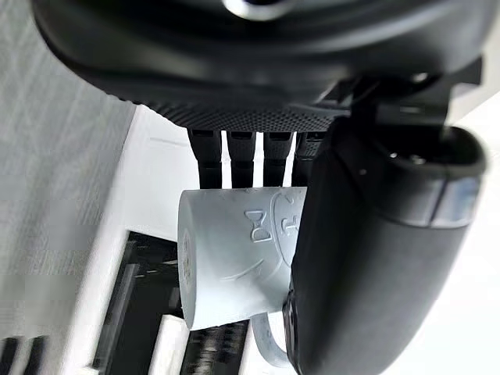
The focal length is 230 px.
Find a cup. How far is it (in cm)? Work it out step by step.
Location: (234, 258)
Edge pixels: (241, 189), (241, 320)
Apparent size = 320 - 189 = 131 px
Actual size: about 6.5 cm
Distance from the camera = focal length * actual size / apparent size = 230 * 6.5 / 131 = 11.4 cm
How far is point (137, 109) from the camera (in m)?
1.060
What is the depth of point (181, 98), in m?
0.054
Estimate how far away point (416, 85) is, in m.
0.046
